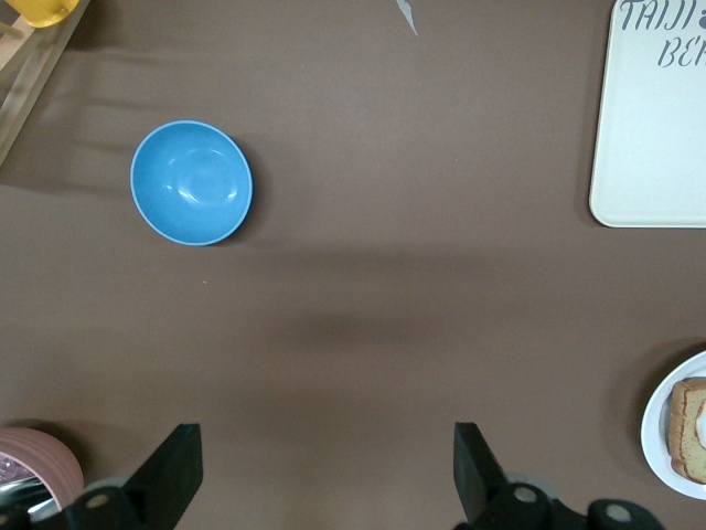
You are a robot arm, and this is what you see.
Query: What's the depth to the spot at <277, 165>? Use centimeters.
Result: 51.1 centimeters
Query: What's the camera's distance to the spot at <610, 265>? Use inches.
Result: 20.7 inches
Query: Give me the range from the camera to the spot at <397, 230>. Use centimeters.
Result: 52.4 centimeters
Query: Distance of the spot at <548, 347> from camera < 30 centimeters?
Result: No
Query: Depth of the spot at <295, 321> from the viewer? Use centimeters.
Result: 55.3 centimeters
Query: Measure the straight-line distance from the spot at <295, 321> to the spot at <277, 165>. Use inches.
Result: 7.8 inches
